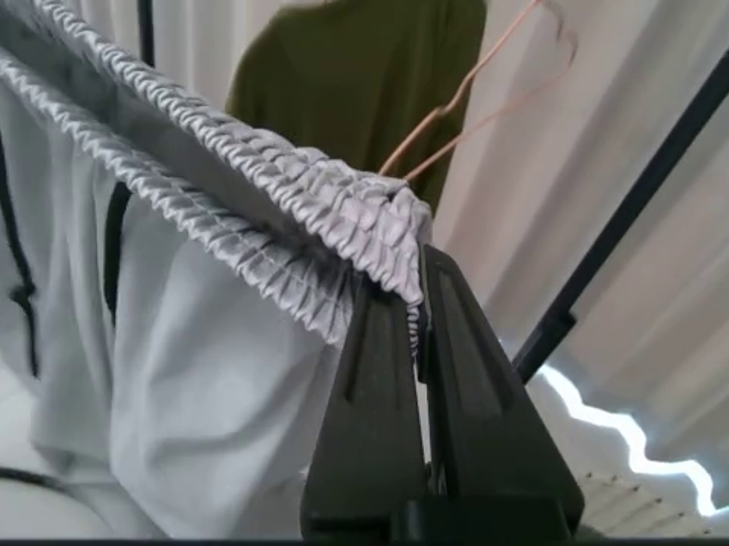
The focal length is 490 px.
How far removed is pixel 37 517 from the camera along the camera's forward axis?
0.919 metres

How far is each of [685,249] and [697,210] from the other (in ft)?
0.318

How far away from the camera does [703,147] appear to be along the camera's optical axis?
0.959 meters

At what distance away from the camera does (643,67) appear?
0.950 m

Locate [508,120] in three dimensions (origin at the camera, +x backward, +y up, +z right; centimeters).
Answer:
(-115.1, 36.1, 33.7)

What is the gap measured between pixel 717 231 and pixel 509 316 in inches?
21.77

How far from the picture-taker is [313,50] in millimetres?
544

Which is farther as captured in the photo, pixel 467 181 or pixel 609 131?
pixel 467 181

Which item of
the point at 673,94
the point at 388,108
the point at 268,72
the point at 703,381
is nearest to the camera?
the point at 268,72

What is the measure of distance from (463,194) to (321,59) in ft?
2.680

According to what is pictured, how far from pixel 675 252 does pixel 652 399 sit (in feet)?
1.459

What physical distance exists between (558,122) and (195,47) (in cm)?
115.0

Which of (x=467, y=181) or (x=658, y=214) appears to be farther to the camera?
(x=467, y=181)

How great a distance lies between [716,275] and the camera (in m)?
1.071

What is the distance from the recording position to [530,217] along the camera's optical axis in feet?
4.002

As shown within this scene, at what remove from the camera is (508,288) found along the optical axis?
4.488 feet

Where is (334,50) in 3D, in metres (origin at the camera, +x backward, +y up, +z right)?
(-0.564, 0.258, -0.035)

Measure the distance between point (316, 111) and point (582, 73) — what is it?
702 millimetres

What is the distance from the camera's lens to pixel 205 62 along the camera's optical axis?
5.178 feet

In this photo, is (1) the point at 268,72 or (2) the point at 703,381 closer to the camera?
(1) the point at 268,72

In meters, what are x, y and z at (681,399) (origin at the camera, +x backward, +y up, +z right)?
(-1.239, -0.324, 0.807)

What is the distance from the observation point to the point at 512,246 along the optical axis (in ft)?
4.251

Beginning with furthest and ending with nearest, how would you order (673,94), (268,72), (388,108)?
(673,94) > (388,108) > (268,72)
